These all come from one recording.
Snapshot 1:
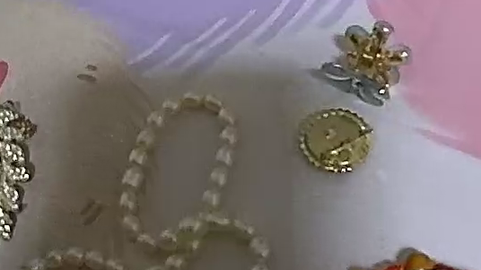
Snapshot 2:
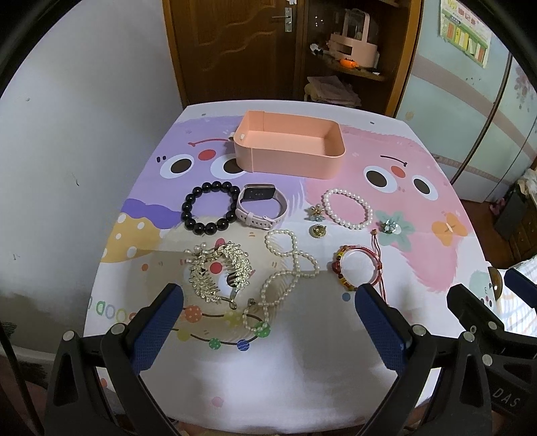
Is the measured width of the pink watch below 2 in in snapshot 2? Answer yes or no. No
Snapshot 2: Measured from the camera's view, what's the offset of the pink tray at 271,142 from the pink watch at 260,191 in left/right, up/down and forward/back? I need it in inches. 0.7 right / 4.4 up / 3.7 forward
